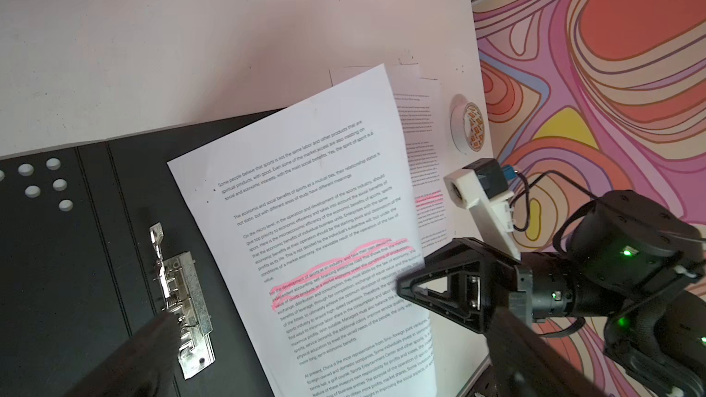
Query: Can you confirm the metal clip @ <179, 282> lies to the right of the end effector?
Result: No.
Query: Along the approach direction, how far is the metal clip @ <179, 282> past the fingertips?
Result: About 13.9 centimetres.
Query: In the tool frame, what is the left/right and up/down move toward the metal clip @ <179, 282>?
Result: Left by 13.0 centimetres and down by 12.9 centimetres.
